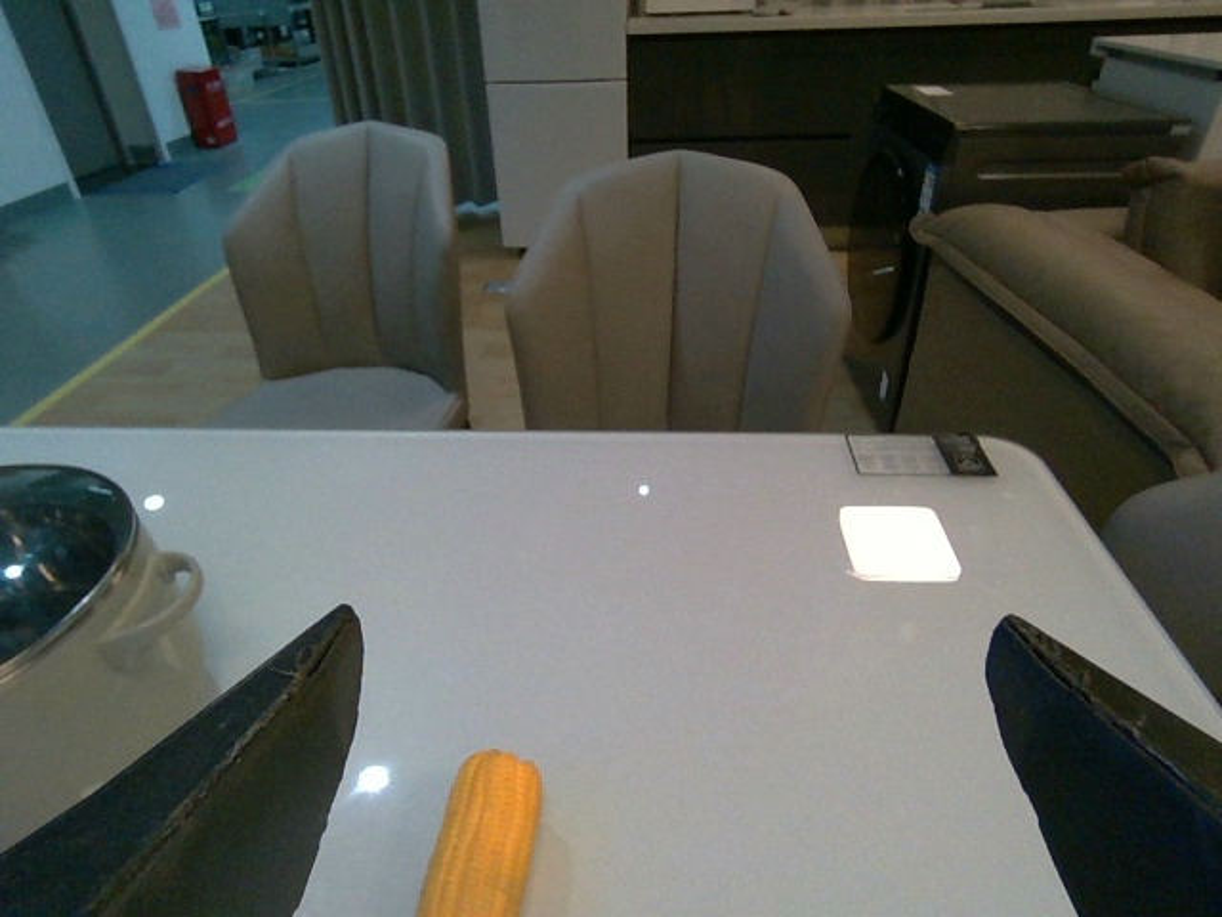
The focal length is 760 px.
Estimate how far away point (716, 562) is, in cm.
65.4
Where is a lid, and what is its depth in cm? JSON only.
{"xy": [65, 516], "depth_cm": 49.1}
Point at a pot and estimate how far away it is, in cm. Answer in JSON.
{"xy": [104, 673], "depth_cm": 39.9}
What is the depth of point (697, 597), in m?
0.619
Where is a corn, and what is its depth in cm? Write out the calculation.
Location: (485, 841)
Endpoints: (441, 829), (531, 849)
Apparent size = √((531 - 441)² + (849 - 829)²) = 92 px
True size ≈ 4.8 cm
Distance = focal length · true size / apparent size = 760 · 4.8 / 92 = 39.7 cm
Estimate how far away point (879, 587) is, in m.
0.627
